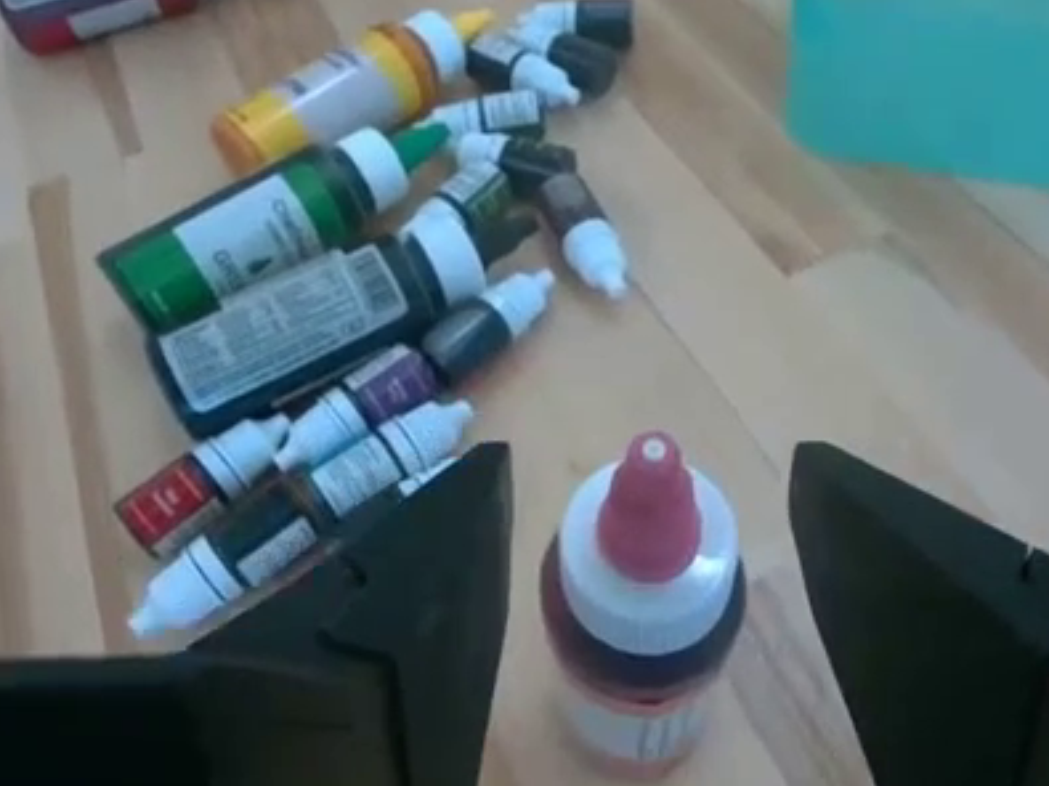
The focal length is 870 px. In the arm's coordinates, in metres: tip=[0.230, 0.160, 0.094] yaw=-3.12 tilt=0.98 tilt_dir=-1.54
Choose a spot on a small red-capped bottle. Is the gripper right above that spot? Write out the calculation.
Small red-capped bottle: pixel (641, 572)
Spot straight below the gripper: (647, 514)
Error right in the picture ≈ 0.000 m
Error up in the picture ≈ -0.004 m
Picture right, in the arm's axes = (cos(yaw), sin(yaw)) = (cos(-3.12), sin(-3.12)) = (-1.000, -0.022)
Picture up, in the arm's axes = (-sin(yaw), cos(yaw)) = (0.022, -1.000)
Move = error right * picture right + error up * picture up = 0.000 * (-1.000, -0.022) + (-0.004) * (0.022, -1.000) = (0.000, 0.004) m
Target = tip + move = (0.230, 0.160) + (0.000, 0.004) = (0.230, 0.164) m
Distance to move = sqrt(0.000^2 + 0.004^2) = 0.004 m
Lined up (within 0.02 m)? 0.004 < 0.02, so yes
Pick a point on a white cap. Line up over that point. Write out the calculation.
White cap: pixel (596, 256)
Spot straight below the gripper: (647, 514)
Error right in the picture ≈ -0.004 m
Error up in the picture ≈ 0.126 m
Picture right, in the arm's axes = (cos(yaw), sin(yaw)) = (cos(-3.12), sin(-3.12)) = (-1.000, -0.022)
Picture up, in the arm's axes = (-sin(yaw), cos(yaw)) = (0.022, -1.000)
Move = error right * picture right + error up * picture up = -0.004 * (-1.000, -0.022) + 0.126 * (0.022, -1.000) = (0.007, -0.126) m
Target = tip + move = (0.230, 0.160) + (0.007, -0.126) = (0.237, 0.034) m
Distance to move = sqrt(0.007^2 + (-0.126)^2) = 0.126 m
Lined up before moving (within 0.02 m)? 0.126 >= 0.02, so no
